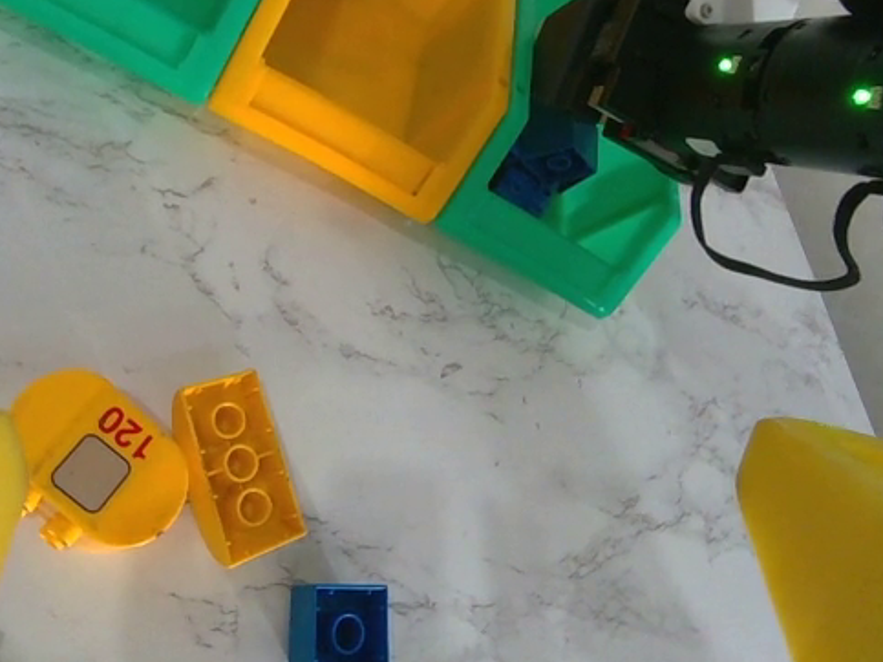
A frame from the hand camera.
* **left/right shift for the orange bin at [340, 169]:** Left by 21 mm
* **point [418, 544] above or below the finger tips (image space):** Below
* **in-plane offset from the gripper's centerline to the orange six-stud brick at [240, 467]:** Left by 53 mm, down by 134 mm
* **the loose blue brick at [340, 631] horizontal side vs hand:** Left
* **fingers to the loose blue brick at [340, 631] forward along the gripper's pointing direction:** 83 mm
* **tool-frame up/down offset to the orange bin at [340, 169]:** Down by 67 mm
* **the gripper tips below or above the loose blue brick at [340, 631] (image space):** Above
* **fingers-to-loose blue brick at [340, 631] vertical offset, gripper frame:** Down by 180 mm
